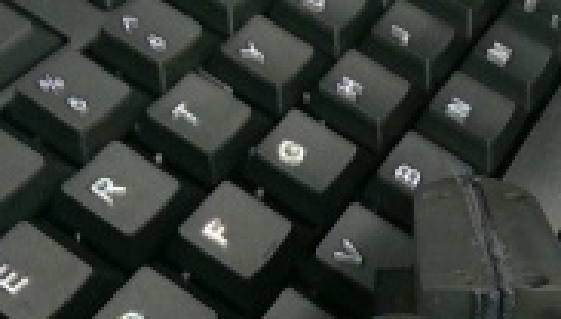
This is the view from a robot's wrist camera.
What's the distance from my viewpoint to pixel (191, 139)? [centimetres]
Approx. 11.6 cm
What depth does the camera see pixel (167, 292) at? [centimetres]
Approx. 10.1 cm
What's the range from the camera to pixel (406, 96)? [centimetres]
Approx. 12.5 cm
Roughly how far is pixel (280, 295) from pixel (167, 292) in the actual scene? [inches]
Approx. 0.7 in
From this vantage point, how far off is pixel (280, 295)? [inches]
Approx. 4.2 in
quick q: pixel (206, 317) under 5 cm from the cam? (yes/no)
No
